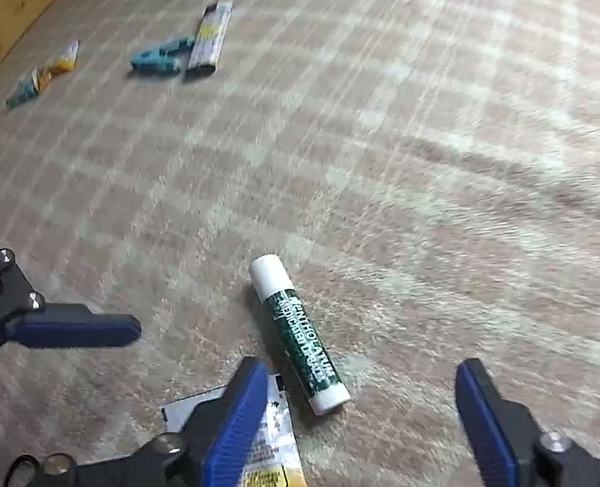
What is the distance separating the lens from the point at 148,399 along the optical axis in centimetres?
17.7

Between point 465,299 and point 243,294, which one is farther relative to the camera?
point 243,294

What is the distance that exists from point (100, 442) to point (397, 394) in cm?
15.6

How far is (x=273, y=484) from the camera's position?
0.13m

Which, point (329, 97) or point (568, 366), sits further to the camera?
point (329, 97)

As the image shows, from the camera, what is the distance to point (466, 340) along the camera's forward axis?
0.15 meters

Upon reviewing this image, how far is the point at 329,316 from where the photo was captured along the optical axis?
6.66 inches

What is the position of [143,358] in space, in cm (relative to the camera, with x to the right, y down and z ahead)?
(-8.0, 5.6, 18.7)

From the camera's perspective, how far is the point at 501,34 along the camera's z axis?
207 millimetres

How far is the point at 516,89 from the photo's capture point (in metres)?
0.19

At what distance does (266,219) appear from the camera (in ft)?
0.64

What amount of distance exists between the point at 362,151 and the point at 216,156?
0.08 metres

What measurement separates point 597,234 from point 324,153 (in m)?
0.14

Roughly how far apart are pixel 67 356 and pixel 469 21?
322mm

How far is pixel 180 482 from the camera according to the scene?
0.232ft

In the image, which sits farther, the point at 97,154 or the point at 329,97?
the point at 97,154

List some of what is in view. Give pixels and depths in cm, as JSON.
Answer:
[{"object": "carpet", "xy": [458, 138], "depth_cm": 18.5}, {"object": "snack packet", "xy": [272, 452], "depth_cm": 13.9}, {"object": "lip balm tube", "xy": [298, 335], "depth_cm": 15.6}]

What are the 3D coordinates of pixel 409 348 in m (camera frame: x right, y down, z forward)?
(0.044, 0.043, 0.155)
